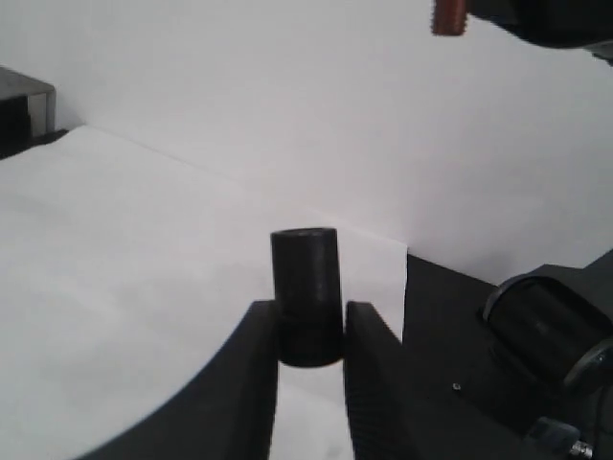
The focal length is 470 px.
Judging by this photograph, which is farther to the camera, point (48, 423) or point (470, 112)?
point (470, 112)

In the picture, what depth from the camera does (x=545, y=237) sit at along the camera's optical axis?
2.026 ft

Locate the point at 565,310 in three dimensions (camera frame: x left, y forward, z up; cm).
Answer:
(-20.0, 36.9, -7.8)

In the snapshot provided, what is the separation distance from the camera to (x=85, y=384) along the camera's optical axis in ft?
1.28

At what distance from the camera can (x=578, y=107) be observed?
54.1 centimetres

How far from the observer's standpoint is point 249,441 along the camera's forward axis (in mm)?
71

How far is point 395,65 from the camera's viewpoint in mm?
577

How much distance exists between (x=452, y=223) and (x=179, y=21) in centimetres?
45.4

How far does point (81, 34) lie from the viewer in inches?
26.88

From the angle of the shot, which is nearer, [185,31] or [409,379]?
[409,379]

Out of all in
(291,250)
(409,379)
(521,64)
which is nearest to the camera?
(409,379)

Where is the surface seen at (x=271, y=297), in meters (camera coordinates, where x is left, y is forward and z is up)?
(0.040, 0.532, -0.099)

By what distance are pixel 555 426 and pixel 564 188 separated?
11.93 inches

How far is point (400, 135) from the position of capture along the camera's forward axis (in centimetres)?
60.8

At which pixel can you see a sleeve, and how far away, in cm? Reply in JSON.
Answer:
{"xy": [305, 269], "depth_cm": 11.5}

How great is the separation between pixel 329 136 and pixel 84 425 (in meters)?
0.43

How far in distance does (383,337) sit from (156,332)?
402 mm

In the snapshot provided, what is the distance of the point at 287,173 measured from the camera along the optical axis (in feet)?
2.23
